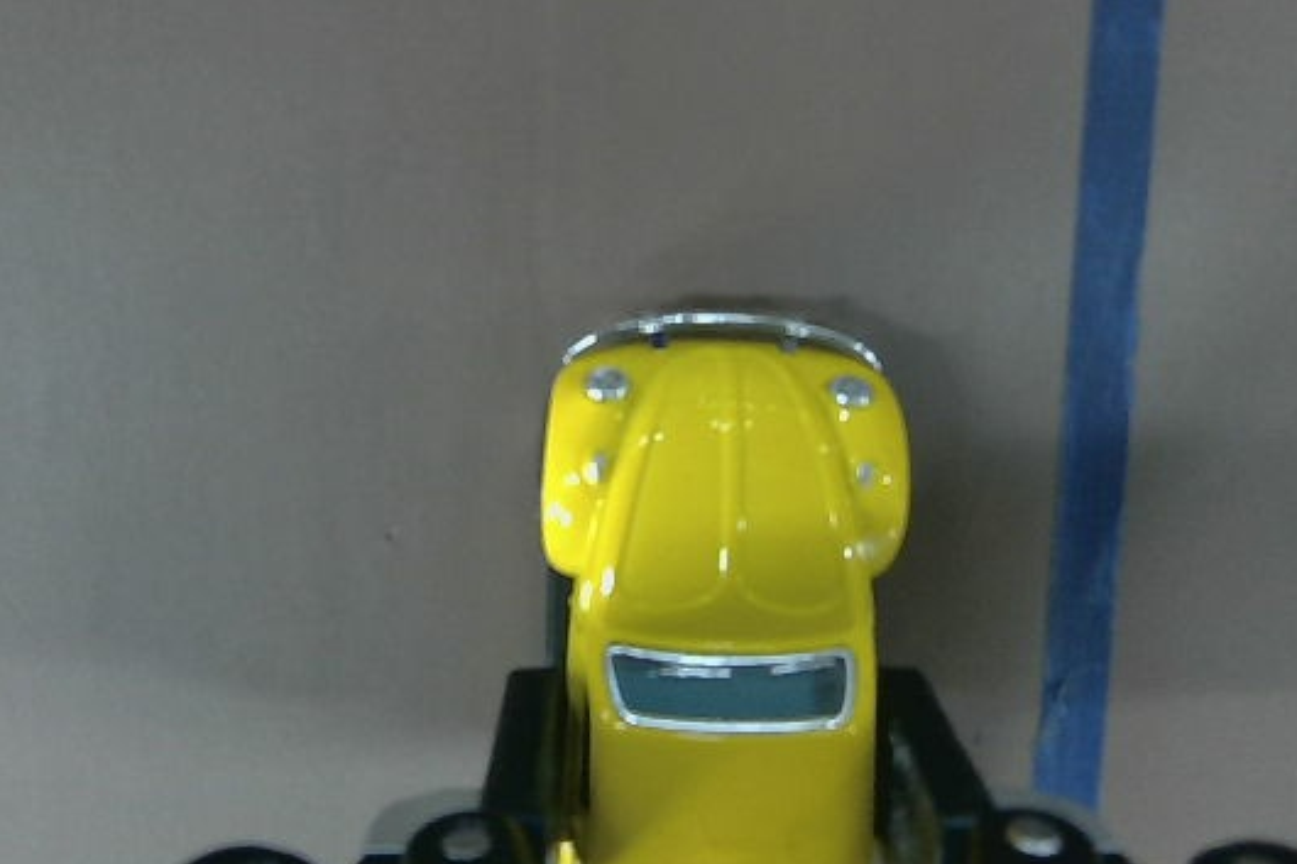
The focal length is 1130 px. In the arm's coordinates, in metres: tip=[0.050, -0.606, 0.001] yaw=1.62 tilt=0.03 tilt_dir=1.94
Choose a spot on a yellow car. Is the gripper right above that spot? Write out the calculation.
Yellow car: at (725, 458)
Spot straight below the gripper: (713, 736)
Gap right in the image ≈ 0.000 m
Gap up in the image ≈ 0.043 m
Image right, in the arm's axes = (cos(yaw), sin(yaw)) = (cos(1.62), sin(1.62)) = (-0.049, 0.999)
Image up, in the arm's axes = (-sin(yaw), cos(yaw)) = (-0.999, -0.049)
Move = gap right × image right + gap up × image up = 0.000 × (-0.049, 0.999) + 0.043 × (-0.999, -0.049) = (-0.043, -0.002) m
New position = tip + move = (0.050, -0.606) + (-0.043, -0.002) = (0.007, -0.608) m
Length of the move = √((-0.043)² + (-0.002)²) = 0.043 m
Lined up (within 0.02 m)? 0.043 ≥ 0.02, so no
